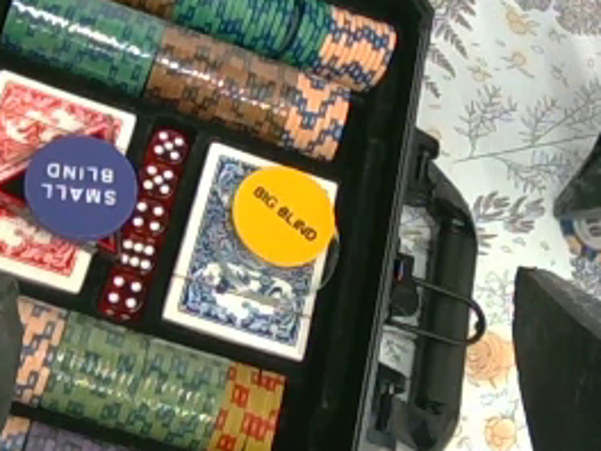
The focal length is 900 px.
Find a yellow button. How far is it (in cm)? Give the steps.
Location: (278, 203)
Endpoints: (233, 216), (333, 216)
Size in pixels = 333 − 233 = 100 px
True size ≈ 4.7 cm
Depth = focal length × true size / size in pixels = 900 × 4.7 / 100 = 42.3 cm
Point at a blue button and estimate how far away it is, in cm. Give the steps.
Location: (83, 190)
Endpoints: (26, 189), (137, 189)
Size in pixels = 137 − 26 = 111 px
True size ≈ 4.6 cm
Depth = focal length × true size / size in pixels = 900 × 4.6 / 111 = 37.3 cm
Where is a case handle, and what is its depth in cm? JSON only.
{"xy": [415, 413], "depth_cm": 39.0}
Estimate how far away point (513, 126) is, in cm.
51.7
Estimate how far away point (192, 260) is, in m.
0.39
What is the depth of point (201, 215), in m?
0.41
